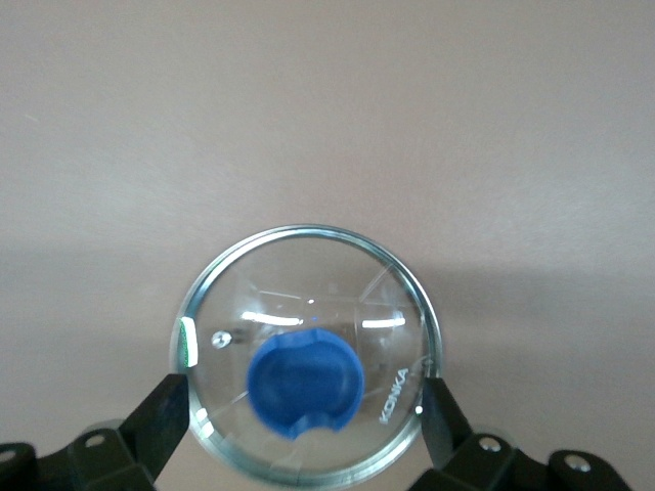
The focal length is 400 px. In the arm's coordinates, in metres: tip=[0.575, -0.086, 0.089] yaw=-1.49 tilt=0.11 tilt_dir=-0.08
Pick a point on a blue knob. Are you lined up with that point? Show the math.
Blue knob: pixel (306, 385)
Spot straight below the gripper: (310, 367)
Offset right in the picture ≈ -0.002 m
Offset up in the picture ≈ -0.009 m
Picture right, in the arm's axes = (cos(yaw), sin(yaw)) = (cos(-1.49), sin(-1.49)) = (0.081, -0.997)
Picture up, in the arm's axes = (-sin(yaw), cos(yaw)) = (0.997, 0.081)
Move = offset right × picture right + offset up × picture up = -0.002 × (0.081, -0.997) + (-0.009) × (0.997, 0.081) = (-0.009, 0.001) m
Goal = tip + move = (0.575, -0.086) + (-0.009, 0.001) = (0.566, -0.085) m
Length of the move = √((-0.009)² + 0.001²) = 0.009 m
Lined up (within 0.02 m)? 0.009 < 0.02, so yes
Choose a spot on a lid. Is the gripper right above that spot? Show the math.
Lid: pixel (308, 307)
Spot straight below the gripper: (310, 367)
Offset right in the picture ≈ -0.002 m
Offset up in the picture ≈ 0.027 m
Picture right, in the arm's axes = (cos(yaw), sin(yaw)) = (cos(-1.49), sin(-1.49)) = (0.081, -0.997)
Picture up, in the arm's axes = (-sin(yaw), cos(yaw)) = (0.997, 0.081)
Move = offset right × picture right + offset up × picture up = -0.002 × (0.081, -0.997) + 0.027 × (0.997, 0.081) = (0.027, 0.004) m
Goal = tip + move = (0.575, -0.086) + (0.027, 0.004) = (0.602, -0.082) m
Length of the move = √(0.027² + 0.004²) = 0.027 m
Lined up (within 0.02 m)? 0.027 ≥ 0.02, so no
